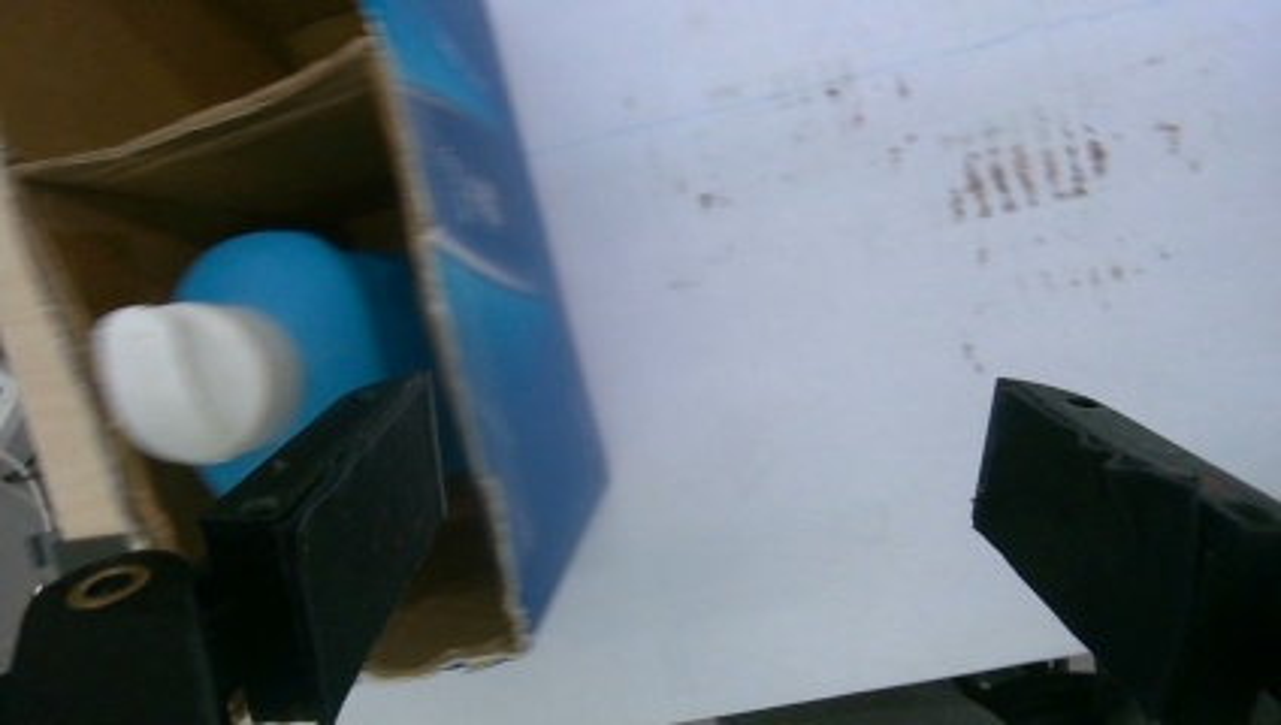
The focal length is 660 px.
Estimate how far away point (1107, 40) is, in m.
0.295
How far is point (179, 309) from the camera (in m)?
0.131
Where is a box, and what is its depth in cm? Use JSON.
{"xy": [209, 119], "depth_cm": 15.6}
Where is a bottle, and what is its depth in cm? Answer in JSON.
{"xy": [285, 324], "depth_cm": 15.0}
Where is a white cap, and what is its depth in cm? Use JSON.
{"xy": [197, 367], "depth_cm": 13.1}
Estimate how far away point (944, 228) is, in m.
0.307
